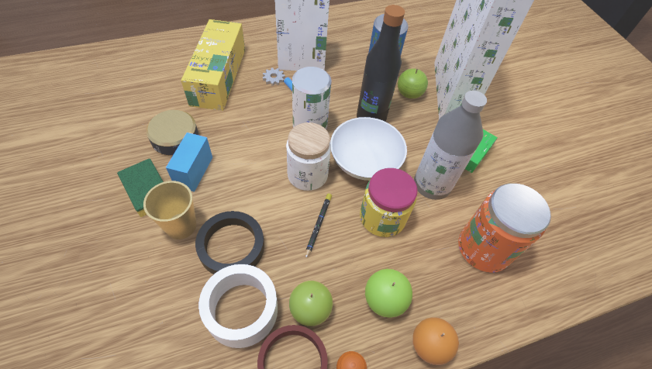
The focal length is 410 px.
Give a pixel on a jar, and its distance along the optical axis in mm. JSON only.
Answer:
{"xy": [388, 201], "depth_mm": 588}

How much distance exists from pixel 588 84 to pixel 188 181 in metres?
0.86

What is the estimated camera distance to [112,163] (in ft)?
2.33

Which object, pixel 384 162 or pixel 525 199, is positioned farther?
pixel 384 162

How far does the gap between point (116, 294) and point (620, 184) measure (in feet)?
2.87

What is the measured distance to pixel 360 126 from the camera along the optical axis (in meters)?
0.75

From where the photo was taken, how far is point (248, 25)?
939 millimetres

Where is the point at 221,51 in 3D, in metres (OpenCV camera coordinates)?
(-0.202, -0.256, 0.785)

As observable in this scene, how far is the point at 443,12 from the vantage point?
101.5 centimetres

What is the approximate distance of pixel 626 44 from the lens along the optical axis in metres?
0.98

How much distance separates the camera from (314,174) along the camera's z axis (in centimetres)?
65.9

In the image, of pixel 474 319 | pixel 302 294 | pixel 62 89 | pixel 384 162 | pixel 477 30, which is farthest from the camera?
pixel 62 89

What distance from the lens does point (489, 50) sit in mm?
650

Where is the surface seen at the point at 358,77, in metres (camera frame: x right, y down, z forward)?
(0.069, -0.226, 0.865)

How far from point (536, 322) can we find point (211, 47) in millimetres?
734

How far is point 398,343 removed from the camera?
572 mm

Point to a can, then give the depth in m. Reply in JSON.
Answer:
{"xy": [311, 96], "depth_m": 0.670}

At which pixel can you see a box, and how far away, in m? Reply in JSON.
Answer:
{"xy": [214, 65], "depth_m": 0.762}

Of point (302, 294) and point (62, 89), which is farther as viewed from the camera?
point (62, 89)

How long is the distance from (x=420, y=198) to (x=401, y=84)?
244 mm
